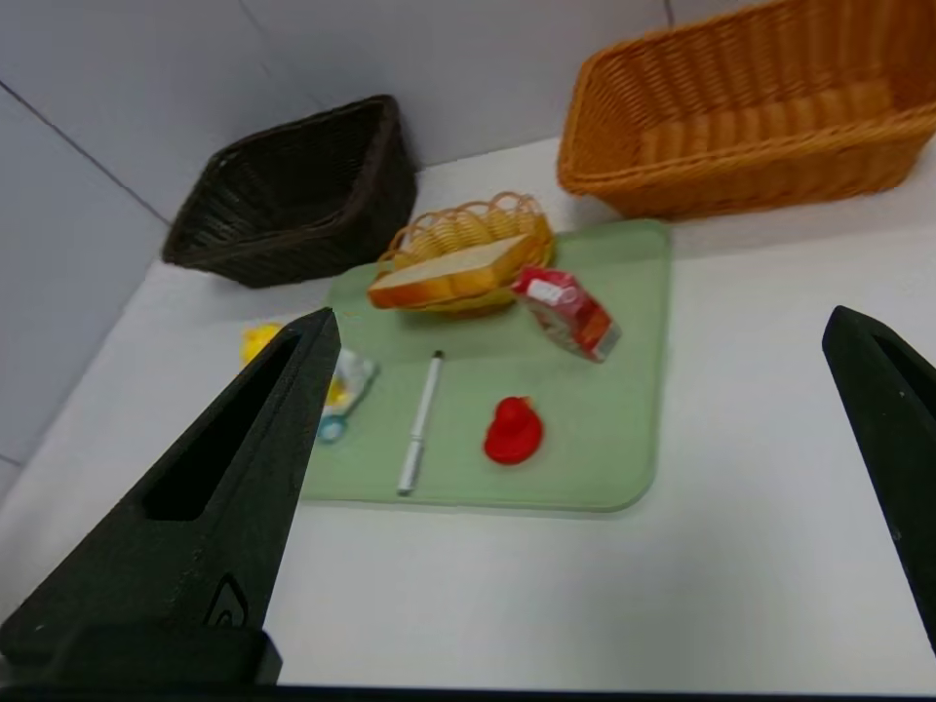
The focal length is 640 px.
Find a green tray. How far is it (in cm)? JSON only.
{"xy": [586, 474], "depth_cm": 45.1}
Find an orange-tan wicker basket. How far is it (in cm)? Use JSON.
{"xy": [764, 108], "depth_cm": 56.8}
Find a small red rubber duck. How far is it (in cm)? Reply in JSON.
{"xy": [513, 437], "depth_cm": 46.3}
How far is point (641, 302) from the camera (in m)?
0.515
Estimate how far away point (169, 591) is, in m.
0.064
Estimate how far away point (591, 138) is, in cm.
55.4
